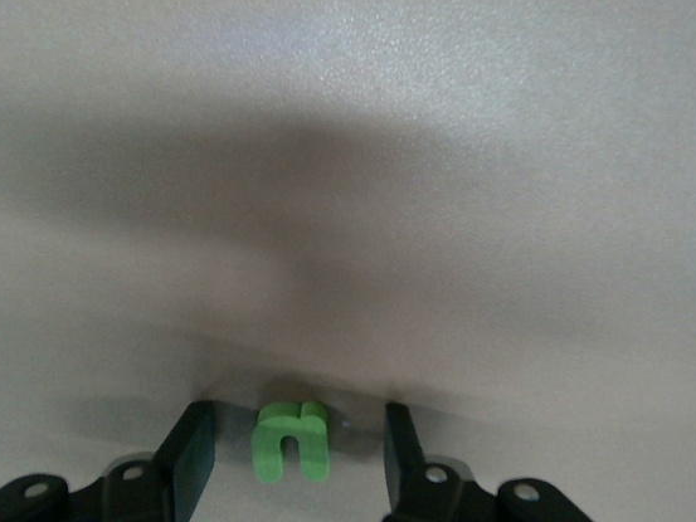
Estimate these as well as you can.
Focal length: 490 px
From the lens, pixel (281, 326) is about 14.5 cm away.
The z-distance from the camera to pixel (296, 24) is 12.2 cm.
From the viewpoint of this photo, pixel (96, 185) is 13.1 cm away.
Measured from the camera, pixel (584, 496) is 16.7 cm away.
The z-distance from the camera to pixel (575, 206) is 13.8 cm.
